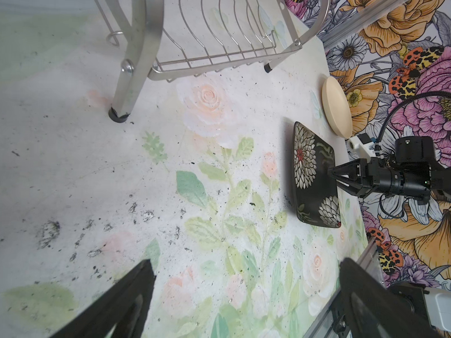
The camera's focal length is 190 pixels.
Q: Which horizontal direction does the plate near (313,155) take toward the dish rack near (219,34) in this image, right or left?
[a] right [b] left
A: b
Q: With respect to the picture, does the plate near (313,155) head down or up to reach the dish rack near (219,34)?
[a] down [b] up
A: b
Q: i'm wondering: would 14 cm forward take the fingertips past the plate near (313,155)?
[a] Yes [b] No
A: b
